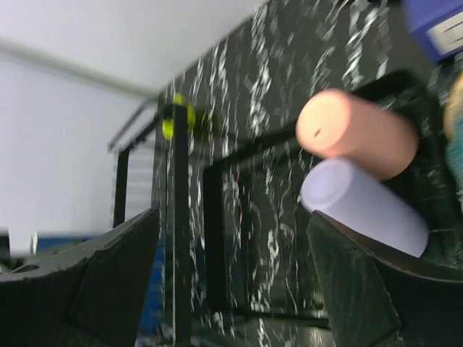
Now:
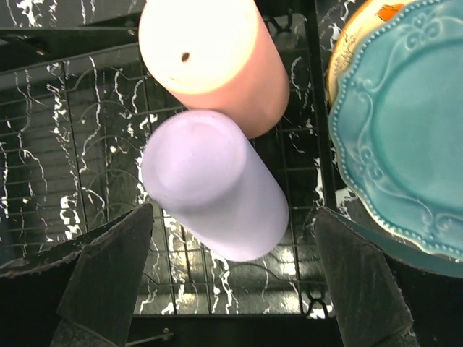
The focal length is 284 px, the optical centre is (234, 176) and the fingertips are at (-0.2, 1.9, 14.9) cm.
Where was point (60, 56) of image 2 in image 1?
[269, 146]
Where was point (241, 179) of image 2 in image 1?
[351, 190]
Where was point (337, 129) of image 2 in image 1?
[455, 158]
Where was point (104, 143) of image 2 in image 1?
[293, 196]
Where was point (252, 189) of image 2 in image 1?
[363, 198]
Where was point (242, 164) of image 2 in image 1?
[350, 181]
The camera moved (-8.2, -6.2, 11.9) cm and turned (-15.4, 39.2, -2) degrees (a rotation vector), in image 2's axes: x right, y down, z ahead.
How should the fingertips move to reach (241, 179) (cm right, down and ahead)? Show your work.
Same point in image 1: (351, 190)
Lens distortion: small
With the camera's turn undone = (351, 190) rotated by (15.4, -39.2, 2) degrees = (148, 111)
Parallax in x = 148 - 241 = -93 px
Pixels from centre = 148 - 234 = -86 px
Depth = (focal length * move right - pixels from centre * move ahead) / parallax = (284 * (-8.2) - (-86) * 11.9) / (-93) = (-2328.8 - (-1023.4)) / (-93) = -1305.4 / (-93) = 14.0 cm
Right of the camera = (x - centre x) * depth / focal length = (241 - 234) * 14.0 / 284 = 0.3 cm
Down from the camera = (y - centre y) * depth / focal length = (179 - 176) * 14.0 / 284 = 0.1 cm
From the fingertips = (right, down, depth) - fingertips = (0.3, 0.1, 14.0) - (-0.2, 1.9, 14.9) = (0.5, -1.8, -0.9) cm
Between the fingers? maybe
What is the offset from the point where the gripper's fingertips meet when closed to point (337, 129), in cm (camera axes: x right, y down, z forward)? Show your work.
Same point in image 1: (455, 158)
Lens distortion: small
With the camera's turn undone = (455, 158) rotated by (15.4, -39.2, 2) degrees = (232, 92)
Parallax in x = 232 - 337 = -105 px
Pixels from centre = 232 - 234 = -2 px
Depth = (focal length * move right - pixels from centre * move ahead) / parallax = (284 * (-8.2) - (-2) * 11.9) / (-105) = (-2328.8 - (-23.8)) / (-105) = -2305 / (-105) = 22.0 cm
Right of the camera = (x - centre x) * depth / focal length = (337 - 234) * 22.0 / 284 = 8.0 cm
Down from the camera = (y - centre y) * depth / focal length = (129 - 176) * 22.0 / 284 = -3.6 cm
From the fingertips = (right, down, depth) - fingertips = (8.0, -3.6, 22.0) - (-0.2, 1.9, 14.9) = (8.2, -5.5, 7.1) cm
Between the fingers? no
